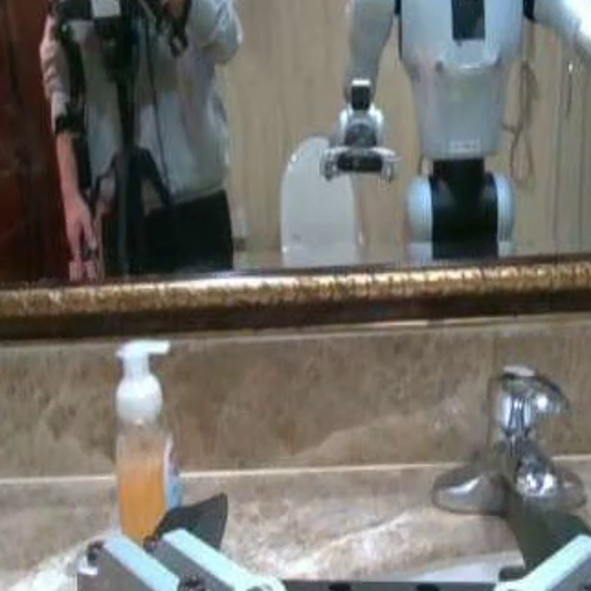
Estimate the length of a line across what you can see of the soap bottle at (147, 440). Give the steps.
Actual size ≈ 4.3 cm
Edges: (116, 442), (171, 439)
Size in pixels = √((171 − 116)² + (442 − 439)²) = 55 px
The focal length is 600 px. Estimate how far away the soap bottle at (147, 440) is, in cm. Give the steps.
Depth = focal length × actual size / size in pixels = 600 × 4.3 / 55 = 46.9 cm
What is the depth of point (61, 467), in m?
0.603
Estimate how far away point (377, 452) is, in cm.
59.7
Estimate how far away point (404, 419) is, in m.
0.591
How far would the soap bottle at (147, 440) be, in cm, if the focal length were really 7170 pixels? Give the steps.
Depth = focal length × actual size / size in pixels = 7170 × 4.3 / 55 = 560.6 cm
